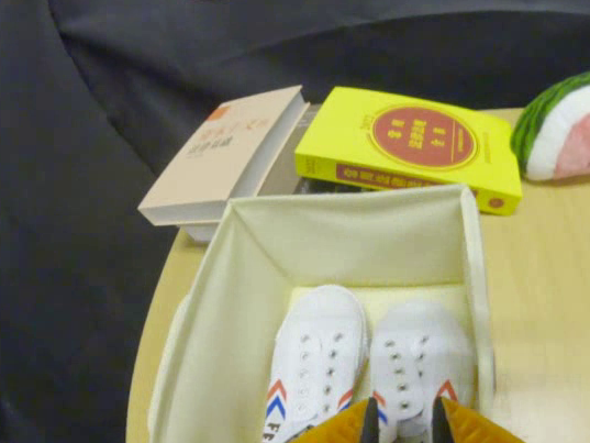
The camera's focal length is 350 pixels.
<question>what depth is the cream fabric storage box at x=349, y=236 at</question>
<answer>10.2 in</answer>
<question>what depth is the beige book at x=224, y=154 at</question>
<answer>17.1 in</answer>
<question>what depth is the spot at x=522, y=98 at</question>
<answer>20.6 in</answer>
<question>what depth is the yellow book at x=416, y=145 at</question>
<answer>15.0 in</answer>
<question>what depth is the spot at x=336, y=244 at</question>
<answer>10.7 in</answer>
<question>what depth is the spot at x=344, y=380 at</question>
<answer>8.8 in</answer>
